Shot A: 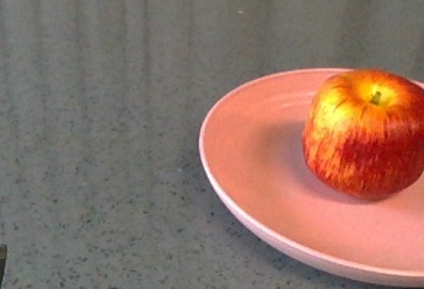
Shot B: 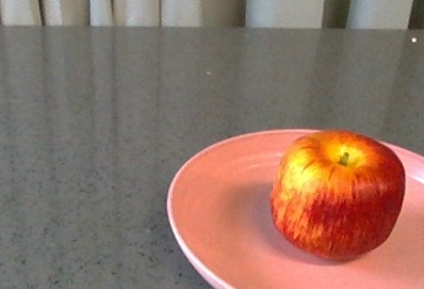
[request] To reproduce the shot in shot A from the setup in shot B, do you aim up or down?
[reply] down
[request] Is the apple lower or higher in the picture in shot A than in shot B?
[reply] higher
